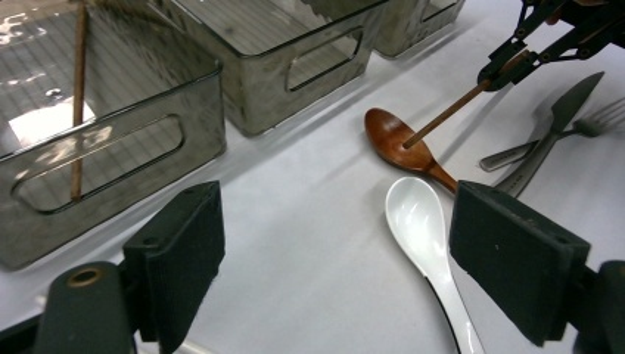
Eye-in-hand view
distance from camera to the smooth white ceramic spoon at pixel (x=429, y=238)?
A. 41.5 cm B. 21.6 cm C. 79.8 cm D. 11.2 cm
B
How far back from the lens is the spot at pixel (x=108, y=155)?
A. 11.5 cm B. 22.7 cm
B
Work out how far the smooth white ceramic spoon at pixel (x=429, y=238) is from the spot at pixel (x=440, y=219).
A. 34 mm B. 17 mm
B
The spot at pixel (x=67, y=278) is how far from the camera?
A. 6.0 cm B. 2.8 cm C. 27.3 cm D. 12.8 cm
A
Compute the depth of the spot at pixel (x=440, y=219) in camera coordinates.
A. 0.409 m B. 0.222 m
B
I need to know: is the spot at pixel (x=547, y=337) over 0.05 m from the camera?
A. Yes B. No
A
